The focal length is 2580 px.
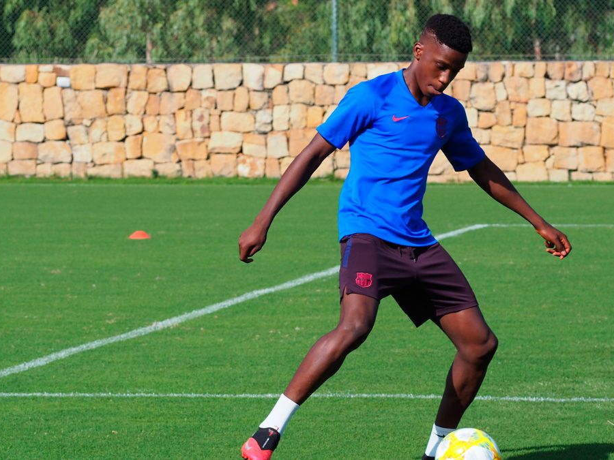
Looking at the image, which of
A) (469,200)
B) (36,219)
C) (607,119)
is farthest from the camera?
(607,119)

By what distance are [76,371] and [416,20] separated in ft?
112

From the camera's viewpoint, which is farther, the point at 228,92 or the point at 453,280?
the point at 228,92

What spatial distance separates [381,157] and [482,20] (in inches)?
1464

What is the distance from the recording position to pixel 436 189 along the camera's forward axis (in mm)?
42394

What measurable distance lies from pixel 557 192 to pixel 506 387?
27.6m

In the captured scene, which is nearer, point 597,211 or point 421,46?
point 421,46

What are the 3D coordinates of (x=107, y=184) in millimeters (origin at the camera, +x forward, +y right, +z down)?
(45015, -3484, -798)

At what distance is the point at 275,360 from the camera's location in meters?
14.8

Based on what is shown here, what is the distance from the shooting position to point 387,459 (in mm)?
10612

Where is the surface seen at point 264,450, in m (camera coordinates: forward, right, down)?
(9.26, -0.15, 0.79)

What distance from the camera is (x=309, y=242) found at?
2692cm

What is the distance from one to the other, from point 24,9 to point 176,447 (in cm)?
3728

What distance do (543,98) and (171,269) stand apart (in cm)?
2306

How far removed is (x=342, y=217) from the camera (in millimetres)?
10254

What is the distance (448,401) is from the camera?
10.3 meters

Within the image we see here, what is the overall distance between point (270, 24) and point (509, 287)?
26.2 meters

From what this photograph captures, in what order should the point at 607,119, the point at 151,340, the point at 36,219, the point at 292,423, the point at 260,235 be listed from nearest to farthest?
the point at 260,235 → the point at 292,423 → the point at 151,340 → the point at 36,219 → the point at 607,119

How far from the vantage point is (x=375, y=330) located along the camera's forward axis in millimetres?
16884

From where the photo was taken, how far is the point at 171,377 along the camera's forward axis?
1382 cm

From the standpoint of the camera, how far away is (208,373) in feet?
46.1

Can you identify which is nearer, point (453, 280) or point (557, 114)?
point (453, 280)

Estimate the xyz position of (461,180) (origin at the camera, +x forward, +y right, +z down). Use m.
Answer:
(45.80, 2.74, -0.88)
